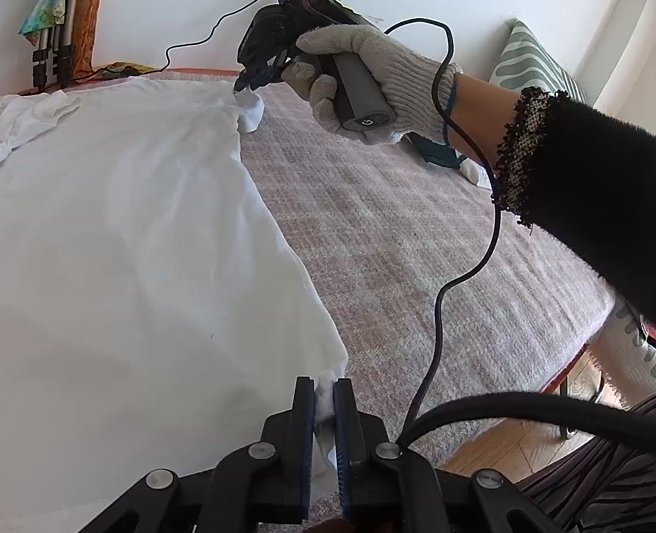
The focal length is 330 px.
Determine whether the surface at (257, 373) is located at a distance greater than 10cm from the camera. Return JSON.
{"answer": true}
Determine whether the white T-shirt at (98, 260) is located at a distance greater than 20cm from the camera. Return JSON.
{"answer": false}
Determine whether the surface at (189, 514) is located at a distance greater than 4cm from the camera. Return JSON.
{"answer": true}
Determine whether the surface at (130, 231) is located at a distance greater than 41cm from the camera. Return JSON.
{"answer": false}
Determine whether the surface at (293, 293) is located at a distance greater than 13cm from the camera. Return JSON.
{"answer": true}
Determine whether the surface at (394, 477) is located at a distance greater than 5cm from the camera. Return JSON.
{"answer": true}
